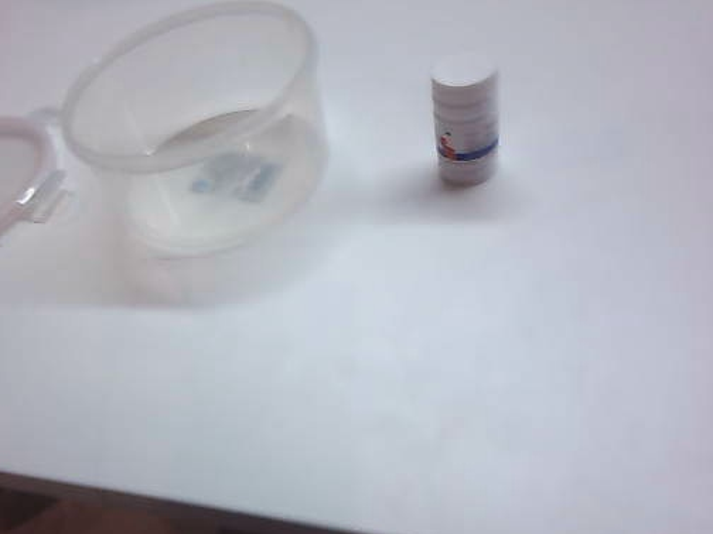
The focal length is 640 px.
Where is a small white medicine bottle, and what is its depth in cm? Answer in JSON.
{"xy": [467, 122], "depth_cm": 32.7}
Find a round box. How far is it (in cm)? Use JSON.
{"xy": [191, 125], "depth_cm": 47.0}
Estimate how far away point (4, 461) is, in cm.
32.4
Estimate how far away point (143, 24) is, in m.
0.60
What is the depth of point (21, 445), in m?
0.33
